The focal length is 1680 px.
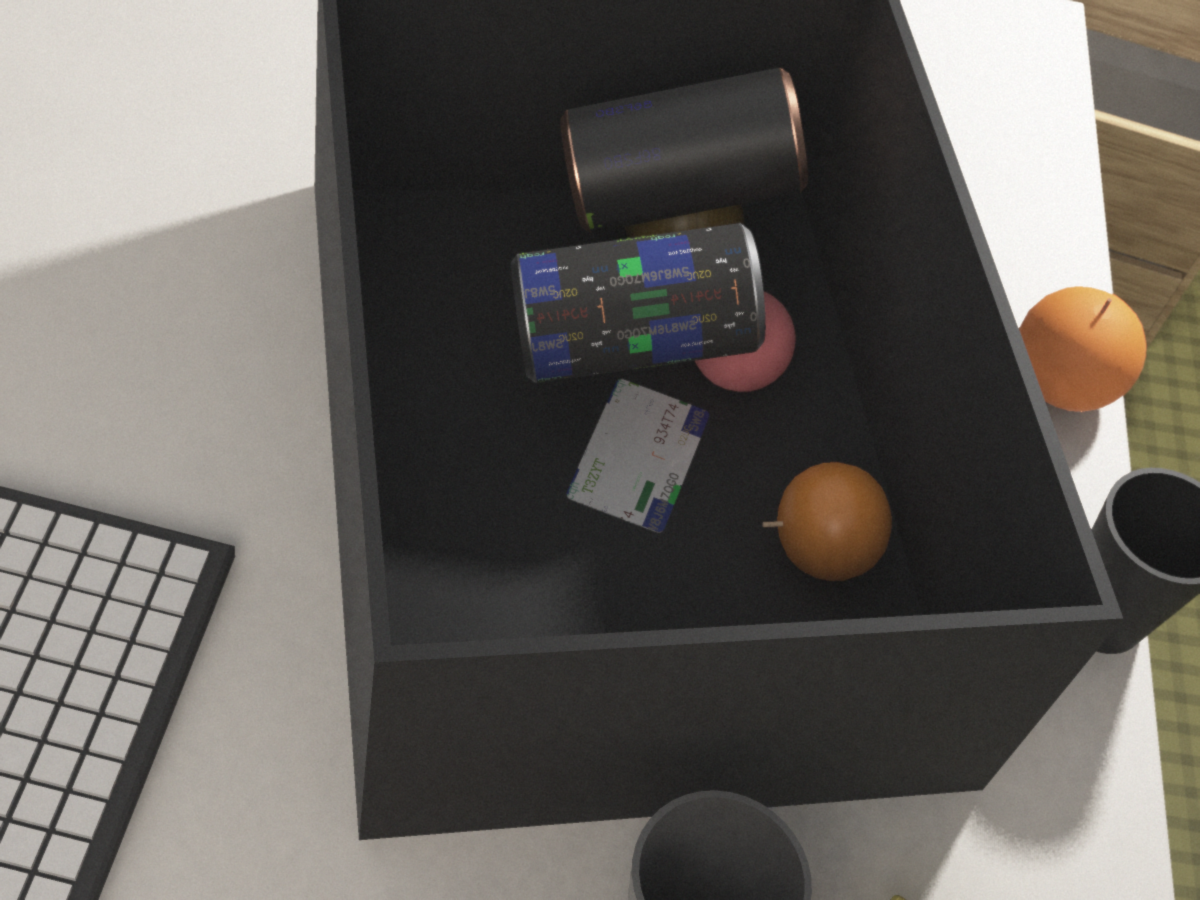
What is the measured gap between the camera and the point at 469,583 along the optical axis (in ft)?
2.741

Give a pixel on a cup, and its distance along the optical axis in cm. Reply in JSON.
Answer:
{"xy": [1157, 539], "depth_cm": 86.2}

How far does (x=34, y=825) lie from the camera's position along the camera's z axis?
0.722 metres

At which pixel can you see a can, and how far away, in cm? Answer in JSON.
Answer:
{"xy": [639, 302], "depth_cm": 82.5}

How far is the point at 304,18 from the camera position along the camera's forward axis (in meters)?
1.055

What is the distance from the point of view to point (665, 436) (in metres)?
0.905

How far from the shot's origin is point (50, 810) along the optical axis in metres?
0.724

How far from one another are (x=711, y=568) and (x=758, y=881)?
0.191 meters

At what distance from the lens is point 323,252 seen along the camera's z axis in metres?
0.893

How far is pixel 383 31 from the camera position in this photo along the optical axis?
88.0 cm

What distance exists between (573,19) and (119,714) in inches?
16.69

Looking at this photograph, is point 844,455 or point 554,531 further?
point 844,455

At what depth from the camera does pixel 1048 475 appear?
724 mm

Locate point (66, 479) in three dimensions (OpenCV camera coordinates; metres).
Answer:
(-0.266, 0.015, 0.838)

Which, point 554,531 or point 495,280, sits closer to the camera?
point 554,531

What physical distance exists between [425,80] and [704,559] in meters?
0.300

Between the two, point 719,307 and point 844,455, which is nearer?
point 719,307

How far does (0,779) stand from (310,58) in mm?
498

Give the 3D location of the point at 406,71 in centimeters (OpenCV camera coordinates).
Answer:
(-10.4, -20.3, 90.5)
